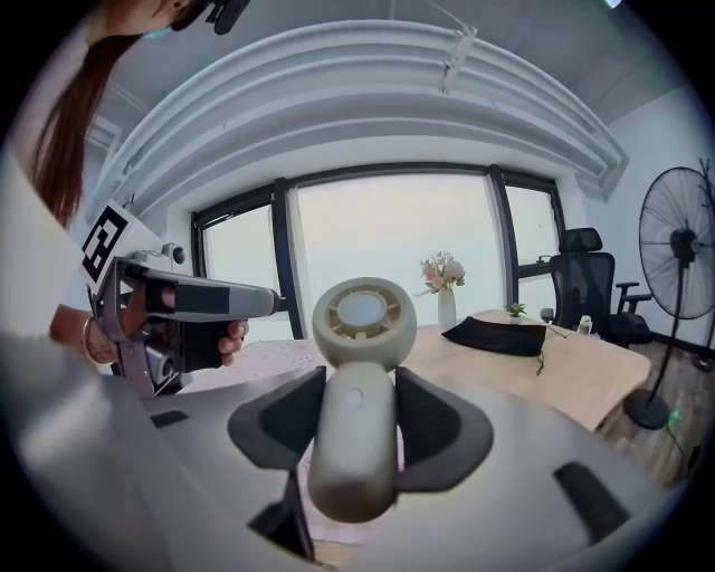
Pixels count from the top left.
estimated 3D distance, pixel (217, 364) to pixel (472, 199) = 1628 mm
distant one of pixel (207, 237), pixel (306, 139) = pixel (207, 237)
pixel (217, 364) depth from viewpoint = 130 mm
pixel (472, 199) depth from viewpoint = 1119 mm
pixel (399, 190) depth estimate = 1126 mm
line length pixel (399, 190) to pixel (306, 139) = 713 mm
pixel (431, 164) z distance from camera = 1042 mm
